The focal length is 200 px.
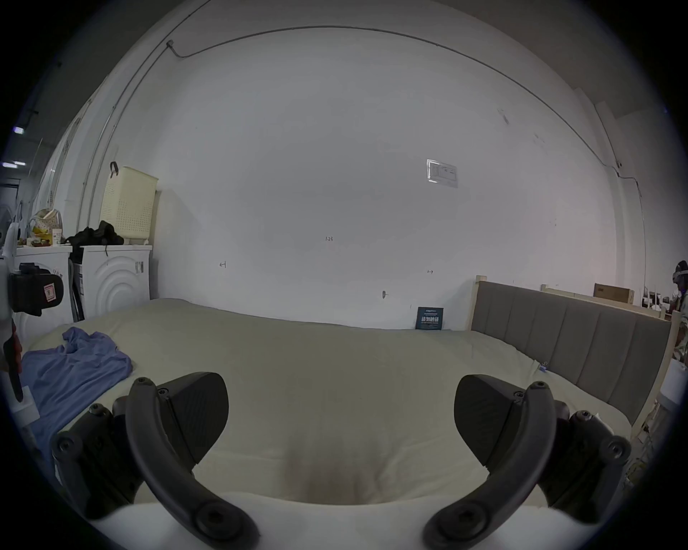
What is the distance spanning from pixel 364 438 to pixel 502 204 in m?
1.574

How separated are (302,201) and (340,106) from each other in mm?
726

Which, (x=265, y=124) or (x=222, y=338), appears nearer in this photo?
(x=222, y=338)

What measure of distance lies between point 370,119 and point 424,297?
46.32 inches

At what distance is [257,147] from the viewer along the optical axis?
1.056 meters

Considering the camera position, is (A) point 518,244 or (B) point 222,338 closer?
(B) point 222,338

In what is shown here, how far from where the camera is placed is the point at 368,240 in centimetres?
111.5

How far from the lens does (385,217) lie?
1.106m

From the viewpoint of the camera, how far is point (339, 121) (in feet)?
3.441

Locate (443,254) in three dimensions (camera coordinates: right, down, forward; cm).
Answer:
(59.5, -12.9, 112.8)

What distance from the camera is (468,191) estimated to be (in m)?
1.096

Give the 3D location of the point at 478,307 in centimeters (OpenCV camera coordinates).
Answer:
(80.0, 18.7, 103.7)

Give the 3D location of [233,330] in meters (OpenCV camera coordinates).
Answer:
(-0.494, 0.247, 0.810)

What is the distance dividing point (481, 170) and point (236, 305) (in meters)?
1.853

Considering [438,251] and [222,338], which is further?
[438,251]

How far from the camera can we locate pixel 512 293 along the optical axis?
2.493ft

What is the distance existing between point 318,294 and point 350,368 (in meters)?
0.569

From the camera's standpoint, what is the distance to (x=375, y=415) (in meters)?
0.398

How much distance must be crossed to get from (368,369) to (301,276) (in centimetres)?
66.4

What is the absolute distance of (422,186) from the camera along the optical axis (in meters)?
1.093

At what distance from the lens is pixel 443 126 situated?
1.050m
